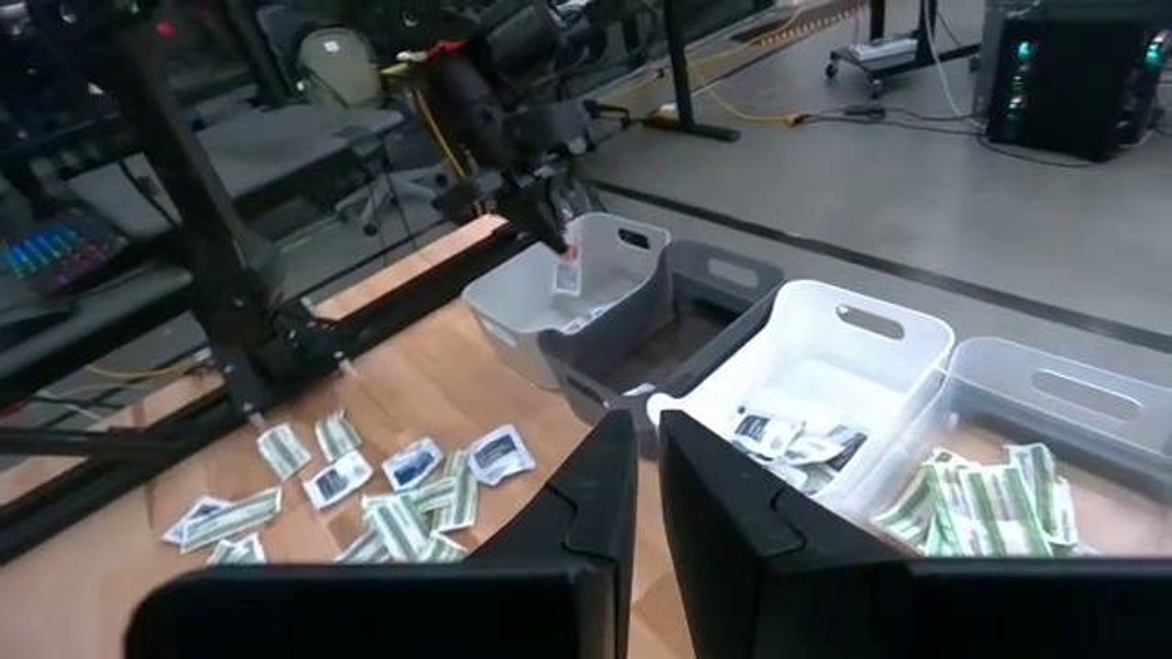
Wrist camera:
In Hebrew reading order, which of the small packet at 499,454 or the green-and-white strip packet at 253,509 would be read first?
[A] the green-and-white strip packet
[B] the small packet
[B]
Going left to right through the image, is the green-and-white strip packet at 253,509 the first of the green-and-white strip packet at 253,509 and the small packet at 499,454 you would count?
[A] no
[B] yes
[B]
